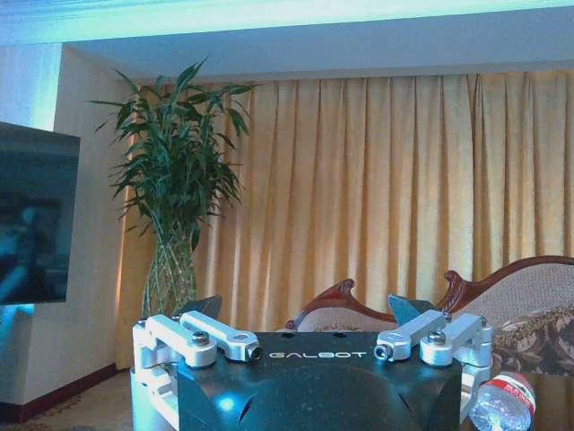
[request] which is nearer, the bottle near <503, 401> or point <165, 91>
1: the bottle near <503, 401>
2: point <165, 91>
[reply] 1: the bottle near <503, 401>
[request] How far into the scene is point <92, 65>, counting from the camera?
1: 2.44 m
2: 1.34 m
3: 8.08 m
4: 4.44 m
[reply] 1: 2.44 m
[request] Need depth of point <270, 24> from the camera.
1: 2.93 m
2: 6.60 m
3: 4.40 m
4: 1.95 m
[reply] 4: 1.95 m
